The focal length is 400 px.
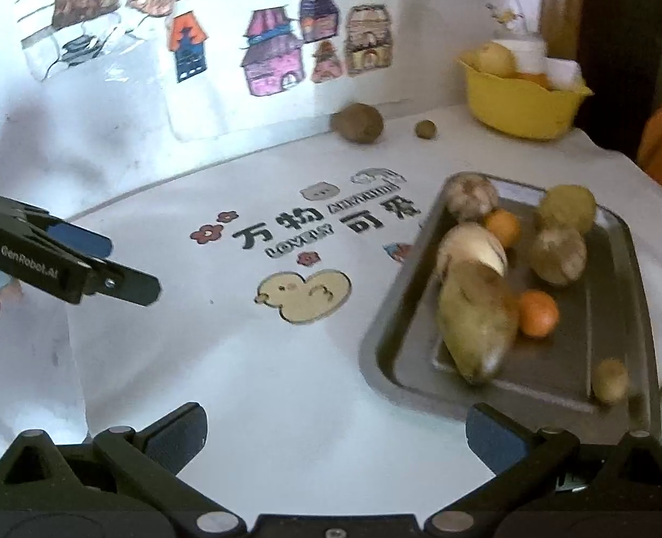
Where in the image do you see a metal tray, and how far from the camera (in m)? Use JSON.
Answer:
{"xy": [621, 283], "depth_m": 0.287}

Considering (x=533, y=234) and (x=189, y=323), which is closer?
(x=189, y=323)

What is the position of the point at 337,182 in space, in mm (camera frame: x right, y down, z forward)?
(7, -94, 431)

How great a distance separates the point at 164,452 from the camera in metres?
0.089

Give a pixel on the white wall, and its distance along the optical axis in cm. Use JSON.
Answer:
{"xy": [106, 122], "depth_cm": 37.4}

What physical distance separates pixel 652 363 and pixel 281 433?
0.842ft

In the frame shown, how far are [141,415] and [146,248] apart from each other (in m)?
0.181

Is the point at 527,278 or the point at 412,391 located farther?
the point at 527,278

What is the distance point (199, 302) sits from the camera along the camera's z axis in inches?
11.76

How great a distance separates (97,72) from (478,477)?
0.485 meters

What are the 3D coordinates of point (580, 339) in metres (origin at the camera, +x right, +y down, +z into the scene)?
(0.182, 0.048, 0.250)

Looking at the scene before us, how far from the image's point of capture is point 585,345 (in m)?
0.246

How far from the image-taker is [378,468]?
0.643 ft

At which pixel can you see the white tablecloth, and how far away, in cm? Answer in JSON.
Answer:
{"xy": [278, 369], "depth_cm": 25.0}

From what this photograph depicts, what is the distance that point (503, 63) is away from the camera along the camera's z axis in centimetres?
44.8

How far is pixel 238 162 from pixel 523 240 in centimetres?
33.8

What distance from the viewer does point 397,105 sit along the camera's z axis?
571mm

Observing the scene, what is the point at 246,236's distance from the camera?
1.182ft

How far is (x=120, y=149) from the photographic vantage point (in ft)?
1.312

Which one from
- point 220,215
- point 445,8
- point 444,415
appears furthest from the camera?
point 445,8

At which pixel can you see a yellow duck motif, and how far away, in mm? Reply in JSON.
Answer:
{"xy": [304, 294], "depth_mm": 301}
